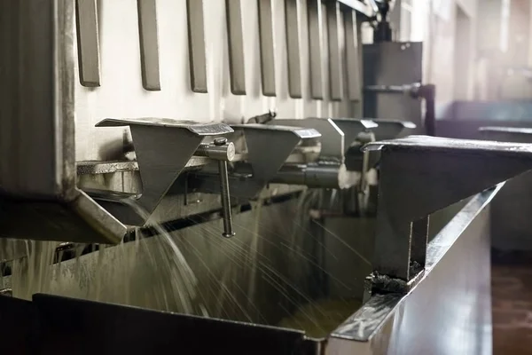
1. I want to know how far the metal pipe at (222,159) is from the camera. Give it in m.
1.55
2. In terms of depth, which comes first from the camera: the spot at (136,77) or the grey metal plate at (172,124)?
grey metal plate at (172,124)
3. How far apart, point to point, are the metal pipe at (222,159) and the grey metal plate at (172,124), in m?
0.13
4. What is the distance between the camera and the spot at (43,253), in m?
1.54
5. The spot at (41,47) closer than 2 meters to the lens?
Yes
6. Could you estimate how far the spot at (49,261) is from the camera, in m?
1.56
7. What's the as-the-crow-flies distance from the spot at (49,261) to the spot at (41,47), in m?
0.45
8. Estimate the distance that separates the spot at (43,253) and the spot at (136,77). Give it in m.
0.42
